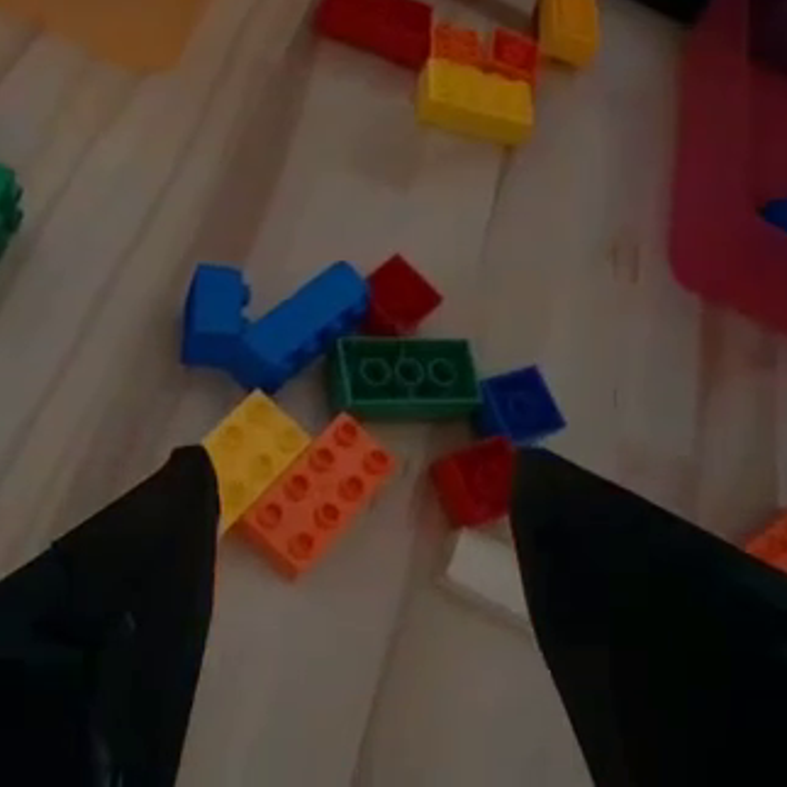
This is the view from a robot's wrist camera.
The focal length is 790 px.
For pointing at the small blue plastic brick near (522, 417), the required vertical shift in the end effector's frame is down.
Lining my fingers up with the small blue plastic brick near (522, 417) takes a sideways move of 8.7cm to the right.
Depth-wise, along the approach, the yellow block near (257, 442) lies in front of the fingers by 18.8cm.
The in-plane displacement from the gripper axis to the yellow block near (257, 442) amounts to 2.9cm to the left and 8.4cm down.
